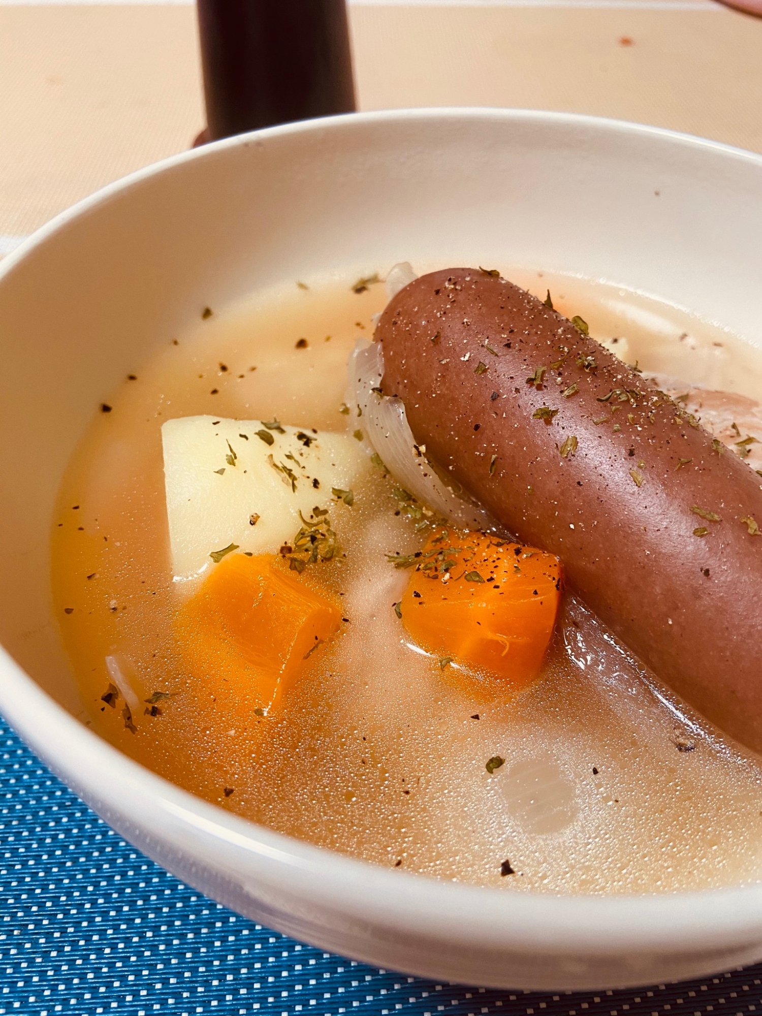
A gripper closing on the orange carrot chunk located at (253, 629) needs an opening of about 0.020 m.
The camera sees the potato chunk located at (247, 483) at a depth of 0.192 m.
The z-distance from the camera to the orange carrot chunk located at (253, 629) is 0.176 m.
